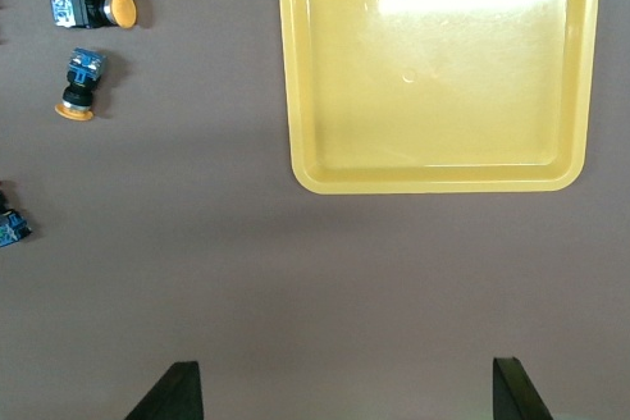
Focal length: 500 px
(1) fingertips to the yellow tray @ 441,178, full move in tool frame pls
Give it in cm.
Solution: right: 8.5 centimeters, up: 2.2 centimeters and forward: 41.6 centimeters
